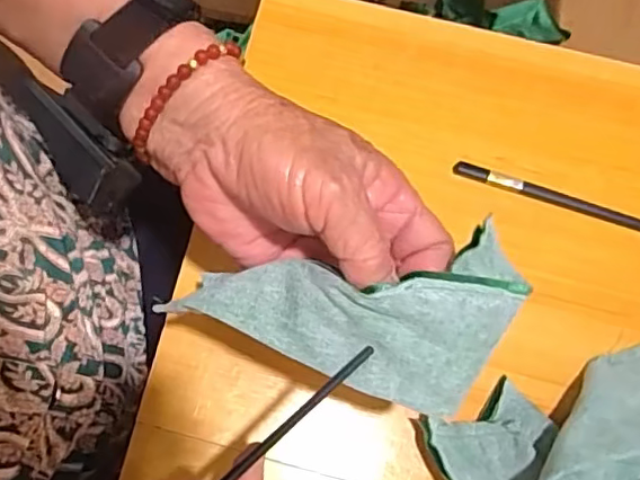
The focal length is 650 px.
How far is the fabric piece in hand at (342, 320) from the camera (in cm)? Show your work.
Edges: (161, 308), (499, 244)
Actual size ≈ 15.2 cm
Size in pixels = √((499 − 161)² + (308 − 244)²) = 344 px
Distance = focal length × actual size ÷ size in pixels = 650 × 15.2 ÷ 344 = 28.7 cm
